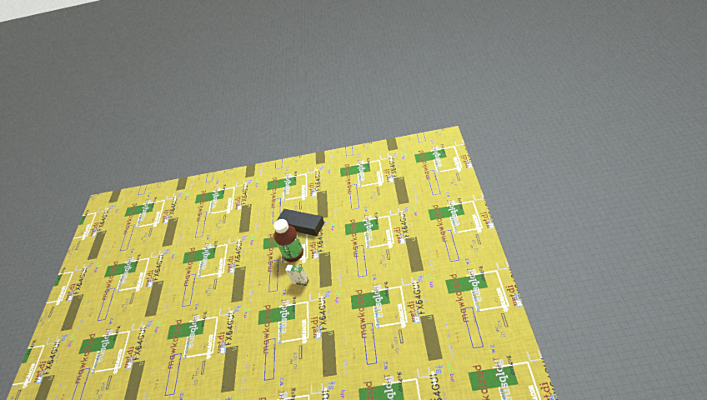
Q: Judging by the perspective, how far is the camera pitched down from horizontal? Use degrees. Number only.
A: 46
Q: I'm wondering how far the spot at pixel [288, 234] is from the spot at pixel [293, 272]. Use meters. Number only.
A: 0.088
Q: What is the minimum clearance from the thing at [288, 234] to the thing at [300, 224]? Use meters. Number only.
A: 0.036
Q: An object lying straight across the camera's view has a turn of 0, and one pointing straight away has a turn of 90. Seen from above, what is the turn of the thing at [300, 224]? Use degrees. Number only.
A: 22
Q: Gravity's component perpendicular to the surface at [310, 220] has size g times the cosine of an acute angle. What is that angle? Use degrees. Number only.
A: 0
